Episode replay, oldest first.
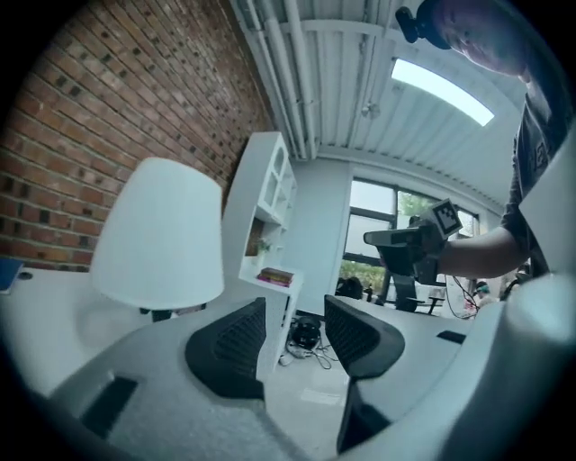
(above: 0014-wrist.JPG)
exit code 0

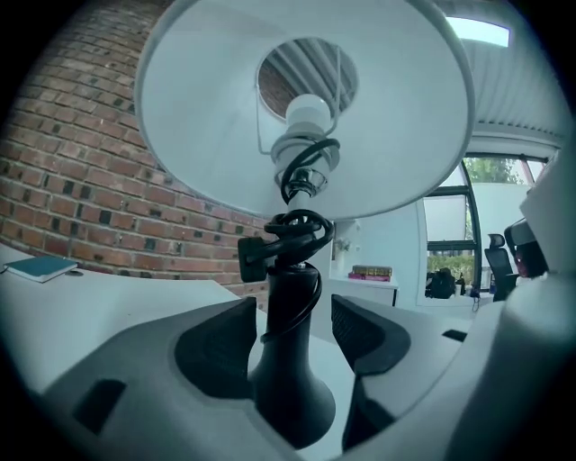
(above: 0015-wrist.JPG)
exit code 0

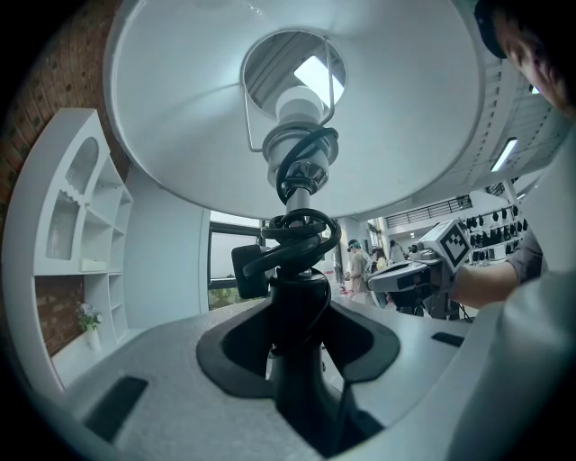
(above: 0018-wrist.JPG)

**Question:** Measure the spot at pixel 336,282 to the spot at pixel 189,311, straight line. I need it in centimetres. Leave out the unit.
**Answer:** 269.4

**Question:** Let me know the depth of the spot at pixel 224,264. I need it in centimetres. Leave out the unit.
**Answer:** 193.6

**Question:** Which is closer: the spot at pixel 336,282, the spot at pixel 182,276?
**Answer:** spot at pixel 182,276

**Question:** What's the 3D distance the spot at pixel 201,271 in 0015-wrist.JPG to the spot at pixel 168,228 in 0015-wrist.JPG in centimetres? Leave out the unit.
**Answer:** 21.5

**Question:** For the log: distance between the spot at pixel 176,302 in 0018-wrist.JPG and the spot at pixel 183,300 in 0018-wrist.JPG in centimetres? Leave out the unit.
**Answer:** 7.7

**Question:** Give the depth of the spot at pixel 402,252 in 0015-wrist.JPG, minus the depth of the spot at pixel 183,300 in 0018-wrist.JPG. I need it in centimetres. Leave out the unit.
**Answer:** 30.2

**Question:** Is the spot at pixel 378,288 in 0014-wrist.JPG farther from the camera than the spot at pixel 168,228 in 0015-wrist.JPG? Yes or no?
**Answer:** Yes

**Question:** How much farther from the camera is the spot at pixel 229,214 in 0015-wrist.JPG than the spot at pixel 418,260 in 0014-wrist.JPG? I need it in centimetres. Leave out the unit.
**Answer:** 40.4

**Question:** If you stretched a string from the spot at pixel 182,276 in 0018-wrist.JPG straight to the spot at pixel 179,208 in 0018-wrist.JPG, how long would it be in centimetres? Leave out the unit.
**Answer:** 80.8

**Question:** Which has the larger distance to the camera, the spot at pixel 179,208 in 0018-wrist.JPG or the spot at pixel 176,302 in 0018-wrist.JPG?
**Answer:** spot at pixel 179,208 in 0018-wrist.JPG

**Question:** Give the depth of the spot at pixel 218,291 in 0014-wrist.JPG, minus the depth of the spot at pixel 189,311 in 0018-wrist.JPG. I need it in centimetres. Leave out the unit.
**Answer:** -101.4

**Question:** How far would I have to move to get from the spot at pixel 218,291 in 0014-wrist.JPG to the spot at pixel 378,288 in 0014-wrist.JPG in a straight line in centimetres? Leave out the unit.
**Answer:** 267.3

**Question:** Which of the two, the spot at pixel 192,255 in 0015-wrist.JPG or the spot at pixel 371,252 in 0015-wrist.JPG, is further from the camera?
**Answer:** spot at pixel 371,252 in 0015-wrist.JPG

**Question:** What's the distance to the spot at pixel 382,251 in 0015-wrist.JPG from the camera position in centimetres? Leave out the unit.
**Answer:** 162.0

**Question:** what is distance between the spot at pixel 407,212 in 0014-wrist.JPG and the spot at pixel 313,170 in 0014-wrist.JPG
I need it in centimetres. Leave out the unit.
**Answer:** 198.3

